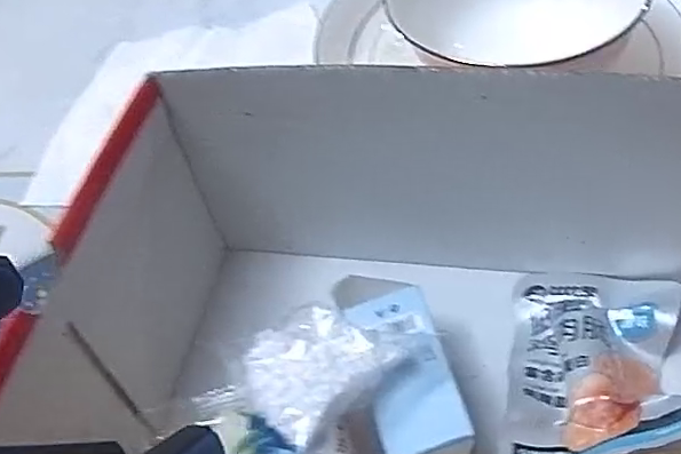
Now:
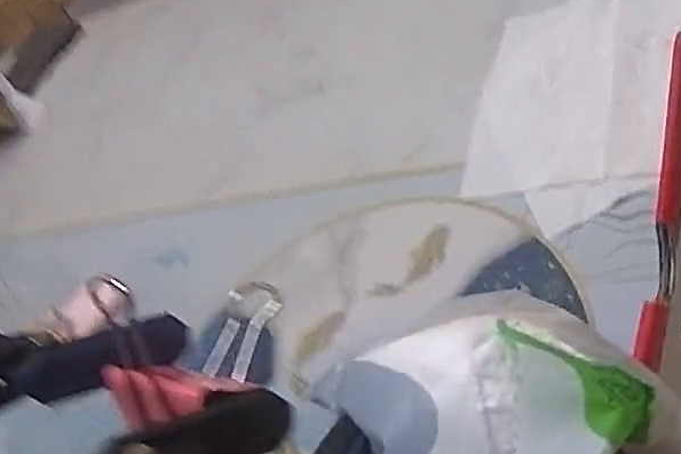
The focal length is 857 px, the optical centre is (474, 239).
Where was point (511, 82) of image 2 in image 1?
[94, 103]
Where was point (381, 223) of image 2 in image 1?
out of view
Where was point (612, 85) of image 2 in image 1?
hidden
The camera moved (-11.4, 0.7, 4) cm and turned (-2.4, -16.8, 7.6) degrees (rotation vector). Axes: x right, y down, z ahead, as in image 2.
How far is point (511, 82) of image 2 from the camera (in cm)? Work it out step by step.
In image 1: (94, 103)
Lens distortion: too large to triangulate
Depth ≈ 47.9 cm
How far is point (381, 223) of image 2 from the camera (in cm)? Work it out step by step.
In image 1: out of view, so can't triangulate
Depth ≈ 46.1 cm
